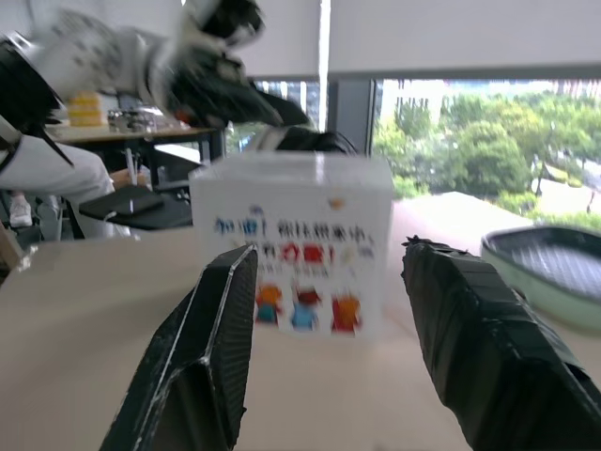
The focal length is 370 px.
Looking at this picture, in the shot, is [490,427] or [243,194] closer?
[490,427]

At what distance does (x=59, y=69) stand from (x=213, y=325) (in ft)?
1.137

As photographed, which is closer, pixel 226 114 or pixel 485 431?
pixel 485 431

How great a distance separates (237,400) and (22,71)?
1.157 feet

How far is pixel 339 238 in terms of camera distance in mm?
317

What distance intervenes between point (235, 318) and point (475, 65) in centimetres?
88.4

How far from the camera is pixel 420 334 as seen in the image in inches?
3.56

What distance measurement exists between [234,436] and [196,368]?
21 mm

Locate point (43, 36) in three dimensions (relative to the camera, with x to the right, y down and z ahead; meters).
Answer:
(-0.214, -0.160, 0.311)

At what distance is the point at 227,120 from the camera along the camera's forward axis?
0.323 meters

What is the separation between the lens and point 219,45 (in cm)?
32.3

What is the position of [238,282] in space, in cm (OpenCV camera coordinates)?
(-1.2, 1.2, 7.9)

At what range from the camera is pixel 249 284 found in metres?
0.088

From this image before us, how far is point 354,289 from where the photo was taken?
1.083 ft

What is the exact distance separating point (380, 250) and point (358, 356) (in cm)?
9.3

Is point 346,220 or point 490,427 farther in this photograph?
point 346,220

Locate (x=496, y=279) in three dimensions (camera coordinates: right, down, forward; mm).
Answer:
(40, 11, 74)

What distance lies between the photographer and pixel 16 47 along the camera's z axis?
30.4 centimetres

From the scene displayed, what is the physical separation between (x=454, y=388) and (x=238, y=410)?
0.042 m

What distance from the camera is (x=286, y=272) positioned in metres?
0.335

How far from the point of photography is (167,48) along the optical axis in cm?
32.3
